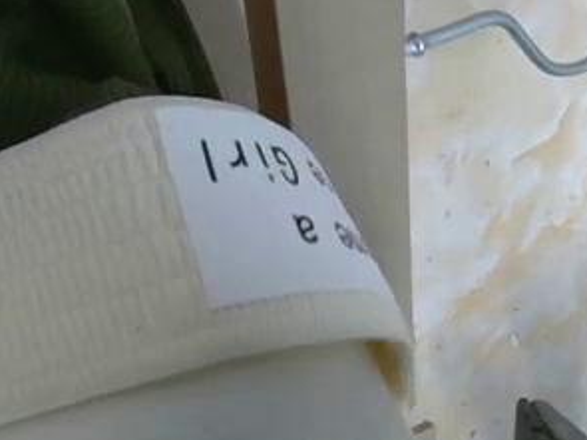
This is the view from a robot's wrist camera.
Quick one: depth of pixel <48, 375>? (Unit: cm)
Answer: approx. 10.7 centimetres
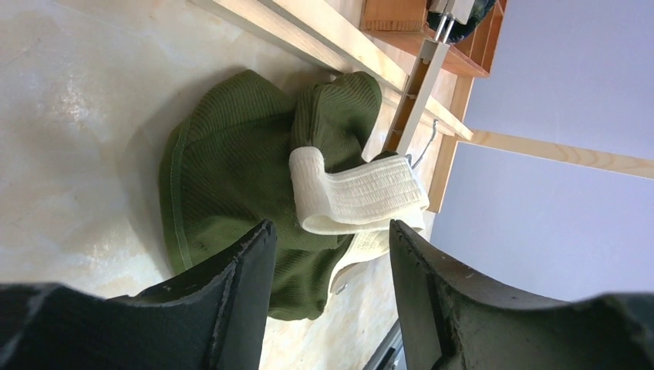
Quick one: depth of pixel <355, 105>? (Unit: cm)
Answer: approx. 20.0 centimetres
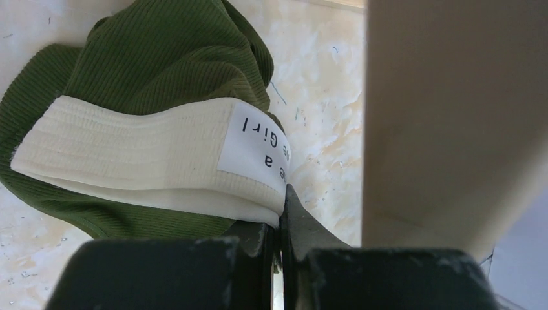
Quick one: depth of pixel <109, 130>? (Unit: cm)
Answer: approx. 11.8 centimetres
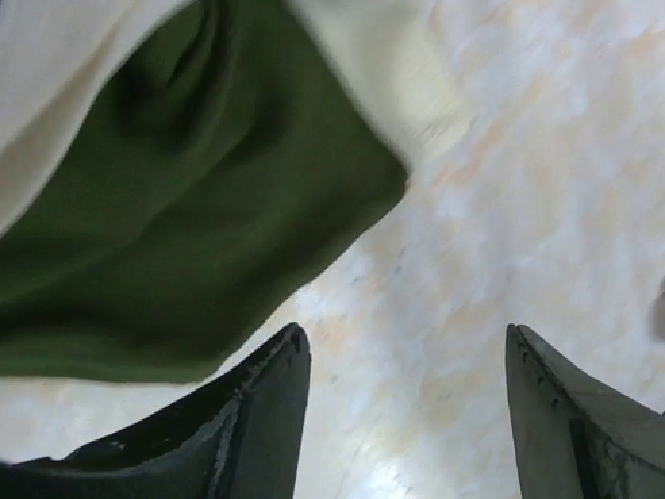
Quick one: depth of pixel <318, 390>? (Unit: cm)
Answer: approx. 24.9 centimetres
